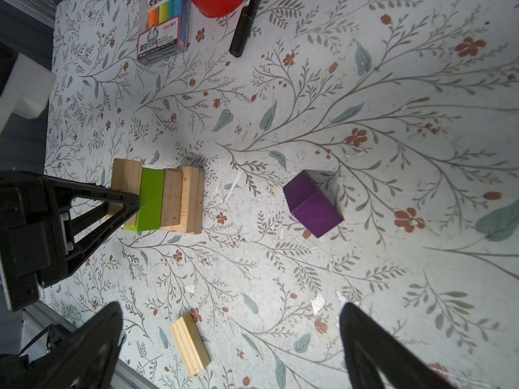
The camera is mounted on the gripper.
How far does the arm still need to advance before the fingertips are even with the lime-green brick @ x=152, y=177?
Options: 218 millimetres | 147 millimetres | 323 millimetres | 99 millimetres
147 millimetres
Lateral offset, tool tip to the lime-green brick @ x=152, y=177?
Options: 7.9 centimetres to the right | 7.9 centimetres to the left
7.9 centimetres to the left
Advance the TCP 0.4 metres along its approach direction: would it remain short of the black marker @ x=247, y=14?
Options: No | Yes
No
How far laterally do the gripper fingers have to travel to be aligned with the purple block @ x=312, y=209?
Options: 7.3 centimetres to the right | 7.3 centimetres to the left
7.3 centimetres to the right
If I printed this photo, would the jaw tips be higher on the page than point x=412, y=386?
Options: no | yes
yes
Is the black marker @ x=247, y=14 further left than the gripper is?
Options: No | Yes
No
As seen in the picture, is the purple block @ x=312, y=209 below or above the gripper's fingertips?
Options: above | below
above
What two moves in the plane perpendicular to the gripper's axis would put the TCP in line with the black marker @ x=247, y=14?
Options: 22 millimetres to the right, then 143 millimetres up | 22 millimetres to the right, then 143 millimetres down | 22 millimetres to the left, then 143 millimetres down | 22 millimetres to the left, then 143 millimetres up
22 millimetres to the right, then 143 millimetres up
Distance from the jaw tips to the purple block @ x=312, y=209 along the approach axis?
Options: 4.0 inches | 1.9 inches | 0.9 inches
4.0 inches
